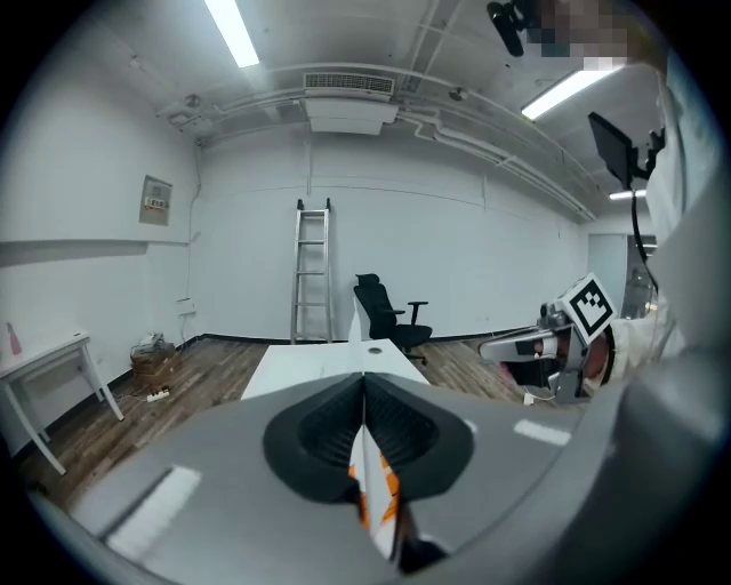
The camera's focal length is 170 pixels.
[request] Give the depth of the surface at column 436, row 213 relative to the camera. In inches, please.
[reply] roughly 78.8 inches
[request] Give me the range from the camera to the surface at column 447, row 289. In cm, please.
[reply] roughly 217.2 centimetres
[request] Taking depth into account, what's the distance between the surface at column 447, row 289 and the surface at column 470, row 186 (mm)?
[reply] roughly 1514 millimetres
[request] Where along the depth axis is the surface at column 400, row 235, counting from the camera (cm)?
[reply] roughly 200.8 centimetres
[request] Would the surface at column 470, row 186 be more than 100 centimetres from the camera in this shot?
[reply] yes
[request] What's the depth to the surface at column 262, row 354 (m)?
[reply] roughly 1.796 metres
